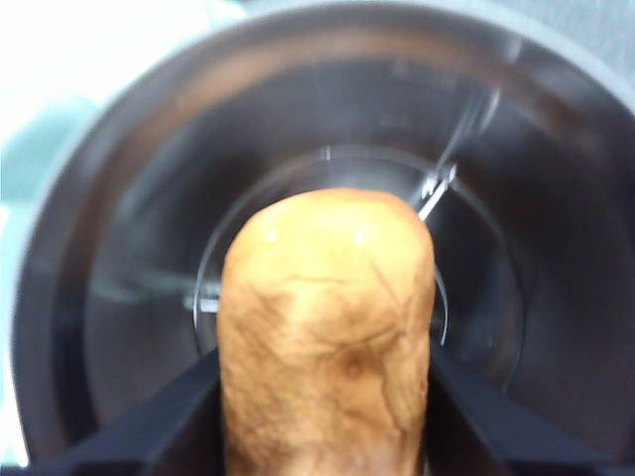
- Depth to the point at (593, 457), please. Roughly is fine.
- Around 7 cm.
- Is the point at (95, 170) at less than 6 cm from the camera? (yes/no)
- No.
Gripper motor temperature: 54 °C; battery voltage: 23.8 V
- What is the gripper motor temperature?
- 54 °C
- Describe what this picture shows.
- An orange-brown, potato-like object is seen close up above the inside of a round, dark, shiny metal pot, with a pale surface at the upper left.
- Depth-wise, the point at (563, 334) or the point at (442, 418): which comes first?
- The point at (442, 418).
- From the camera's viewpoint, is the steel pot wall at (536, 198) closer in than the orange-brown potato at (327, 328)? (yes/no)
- No.
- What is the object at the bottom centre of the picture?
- An orange-brown potato
